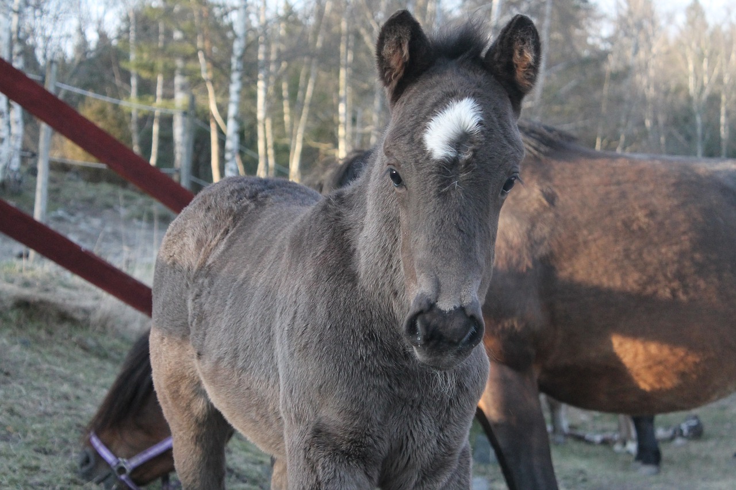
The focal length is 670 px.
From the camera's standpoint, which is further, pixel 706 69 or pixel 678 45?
pixel 678 45

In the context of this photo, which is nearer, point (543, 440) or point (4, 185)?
point (543, 440)

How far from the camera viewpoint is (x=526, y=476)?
3.94m

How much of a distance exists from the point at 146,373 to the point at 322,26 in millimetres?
21728

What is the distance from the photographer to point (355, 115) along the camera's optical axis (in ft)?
101

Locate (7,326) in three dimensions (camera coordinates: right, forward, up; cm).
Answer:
(-303, 563, -69)

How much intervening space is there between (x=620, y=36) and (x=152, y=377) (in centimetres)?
3639

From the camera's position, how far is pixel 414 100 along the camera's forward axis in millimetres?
2334

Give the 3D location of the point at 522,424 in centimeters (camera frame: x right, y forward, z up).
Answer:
(92, 399, -107)

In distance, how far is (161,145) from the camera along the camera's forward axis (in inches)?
1130

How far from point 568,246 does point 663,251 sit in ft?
1.90

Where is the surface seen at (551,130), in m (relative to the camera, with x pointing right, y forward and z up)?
(1.31, 4.80, 0.82)

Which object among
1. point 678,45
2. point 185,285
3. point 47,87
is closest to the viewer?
point 185,285

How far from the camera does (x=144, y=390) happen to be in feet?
14.3

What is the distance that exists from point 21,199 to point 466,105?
56.5ft

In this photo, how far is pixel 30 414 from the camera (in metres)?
4.54

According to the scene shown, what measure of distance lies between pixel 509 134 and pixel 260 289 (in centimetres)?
128

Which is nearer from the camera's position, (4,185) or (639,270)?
(639,270)

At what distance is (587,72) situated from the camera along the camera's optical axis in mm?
25266

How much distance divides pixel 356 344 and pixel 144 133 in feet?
91.7

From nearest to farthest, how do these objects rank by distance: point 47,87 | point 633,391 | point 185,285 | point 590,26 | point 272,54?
1. point 185,285
2. point 633,391
3. point 47,87
4. point 272,54
5. point 590,26

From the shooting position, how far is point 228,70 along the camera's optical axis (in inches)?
770

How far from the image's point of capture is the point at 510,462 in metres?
3.95
